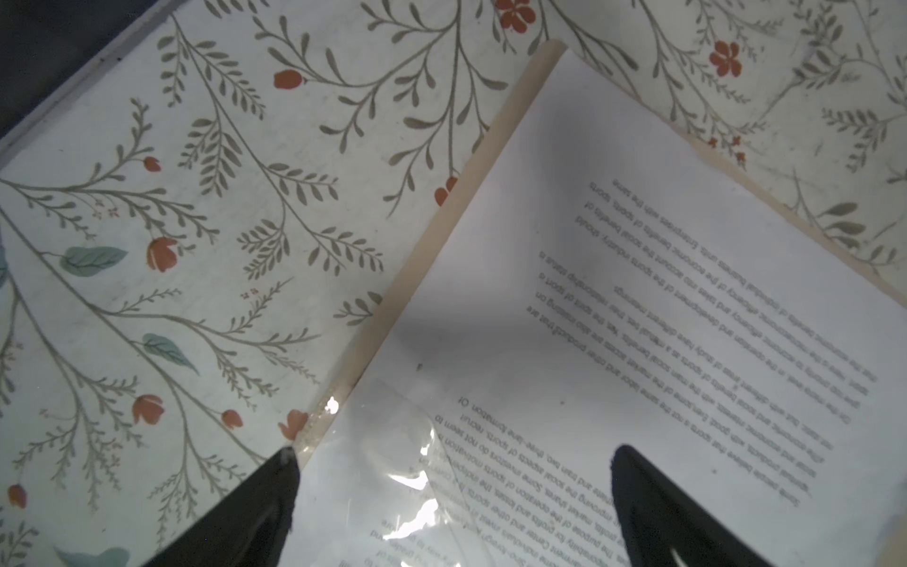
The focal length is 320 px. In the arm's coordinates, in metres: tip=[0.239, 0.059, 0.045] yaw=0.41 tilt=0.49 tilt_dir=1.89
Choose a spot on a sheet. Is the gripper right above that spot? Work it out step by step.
Sheet: pixel (625, 308)
Spot straight below the gripper: (446, 420)
Gap right in the image ≈ 0.074 m
Gap up in the image ≈ 0.041 m
Image right, in the arm's axes = (cos(yaw), sin(yaw)) = (cos(0.41), sin(0.41)) = (0.917, 0.399)
Image up, in the arm's axes = (-sin(yaw), cos(yaw)) = (-0.399, 0.917)
Move = gap right × image right + gap up × image up = 0.074 × (0.917, 0.399) + 0.041 × (-0.399, 0.917) = (0.051, 0.067) m
New position = tip + move = (0.239, 0.059) + (0.051, 0.067) = (0.290, 0.126) m
Length of the move = √(0.051² + 0.067²) = 0.084 m
Lined up (within 0.02 m)? 0.084 ≥ 0.02, so no
